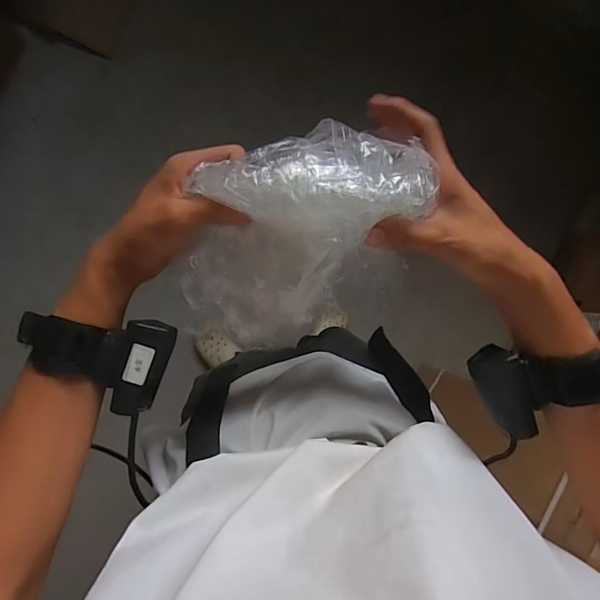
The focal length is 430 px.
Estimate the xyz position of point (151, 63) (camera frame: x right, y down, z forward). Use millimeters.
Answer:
(-501, -798, 1446)

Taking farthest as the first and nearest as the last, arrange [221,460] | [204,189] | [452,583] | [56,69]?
[56,69] → [221,460] → [204,189] → [452,583]

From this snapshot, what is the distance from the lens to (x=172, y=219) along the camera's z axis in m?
0.291

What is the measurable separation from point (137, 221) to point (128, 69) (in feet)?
4.618

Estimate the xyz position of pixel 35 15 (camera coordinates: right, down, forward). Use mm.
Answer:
(-766, -822, 1240)

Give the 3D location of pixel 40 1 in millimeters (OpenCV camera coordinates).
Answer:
(-747, -858, 1234)

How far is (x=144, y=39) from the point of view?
4.882ft

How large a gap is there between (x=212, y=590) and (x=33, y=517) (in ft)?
0.471

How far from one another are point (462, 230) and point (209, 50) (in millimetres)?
1573

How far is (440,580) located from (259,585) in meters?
0.093

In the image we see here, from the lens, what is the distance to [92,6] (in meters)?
1.344

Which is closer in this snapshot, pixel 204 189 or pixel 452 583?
pixel 452 583

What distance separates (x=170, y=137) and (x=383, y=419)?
1533mm

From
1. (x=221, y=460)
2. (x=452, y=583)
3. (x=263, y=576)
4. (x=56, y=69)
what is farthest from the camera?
(x=56, y=69)

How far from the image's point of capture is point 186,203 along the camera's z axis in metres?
0.292

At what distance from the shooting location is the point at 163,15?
4.783 ft

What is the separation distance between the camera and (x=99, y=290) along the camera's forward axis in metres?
0.310

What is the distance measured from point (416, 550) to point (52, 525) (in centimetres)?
24.6

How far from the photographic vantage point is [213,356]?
1.323 meters

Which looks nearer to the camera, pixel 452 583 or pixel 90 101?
pixel 452 583

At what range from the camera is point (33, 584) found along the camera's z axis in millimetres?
296

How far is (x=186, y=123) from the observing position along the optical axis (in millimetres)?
1607
